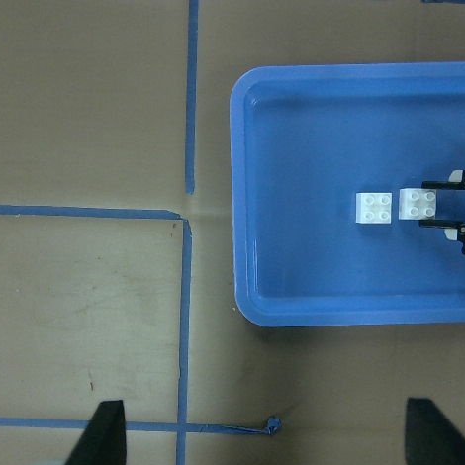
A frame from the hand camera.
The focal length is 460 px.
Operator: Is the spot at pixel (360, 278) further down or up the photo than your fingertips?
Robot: up
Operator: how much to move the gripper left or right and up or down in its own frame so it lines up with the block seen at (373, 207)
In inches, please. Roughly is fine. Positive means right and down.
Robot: (5, -2)
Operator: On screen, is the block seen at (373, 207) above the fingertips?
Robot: yes
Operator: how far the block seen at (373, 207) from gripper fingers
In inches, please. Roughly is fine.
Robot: 14
